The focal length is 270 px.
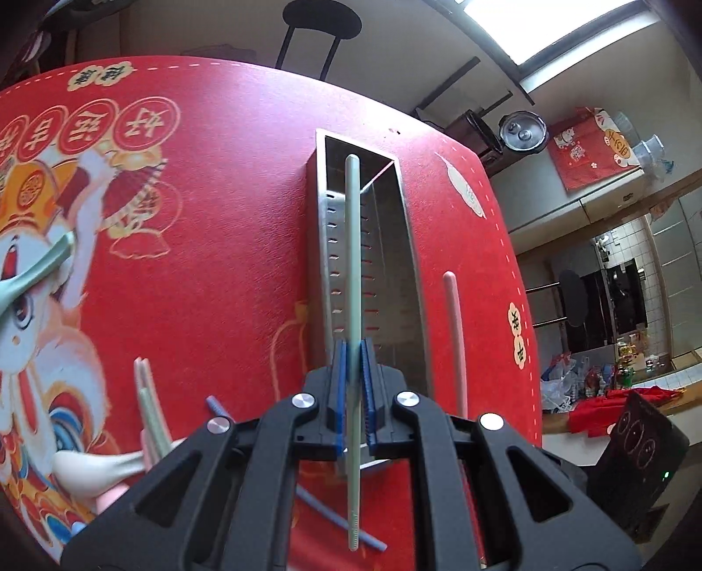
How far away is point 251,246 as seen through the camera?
0.667ft

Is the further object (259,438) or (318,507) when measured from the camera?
(318,507)

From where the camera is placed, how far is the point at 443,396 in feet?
0.87

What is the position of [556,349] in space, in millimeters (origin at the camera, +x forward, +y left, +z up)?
(2468, -2461, -804)

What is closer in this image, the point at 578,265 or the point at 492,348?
the point at 492,348

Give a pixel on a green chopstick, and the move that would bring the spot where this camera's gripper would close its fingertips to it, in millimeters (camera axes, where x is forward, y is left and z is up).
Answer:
(353, 246), offset (2, -2, 52)

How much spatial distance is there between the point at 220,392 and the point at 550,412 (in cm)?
262.7

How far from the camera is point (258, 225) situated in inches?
8.34

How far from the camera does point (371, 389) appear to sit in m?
0.09

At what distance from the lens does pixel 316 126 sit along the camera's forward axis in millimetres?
281

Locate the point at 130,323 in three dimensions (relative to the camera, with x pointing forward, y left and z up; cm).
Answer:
(13.8, 15.0, -2.8)

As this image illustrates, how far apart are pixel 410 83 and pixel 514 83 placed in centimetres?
59.5

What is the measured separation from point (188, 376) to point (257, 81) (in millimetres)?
329

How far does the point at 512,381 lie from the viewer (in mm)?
354

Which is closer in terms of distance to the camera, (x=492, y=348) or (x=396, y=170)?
(x=396, y=170)

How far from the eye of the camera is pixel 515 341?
38.8 cm

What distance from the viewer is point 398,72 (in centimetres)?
93.5

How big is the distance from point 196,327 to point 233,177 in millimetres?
131
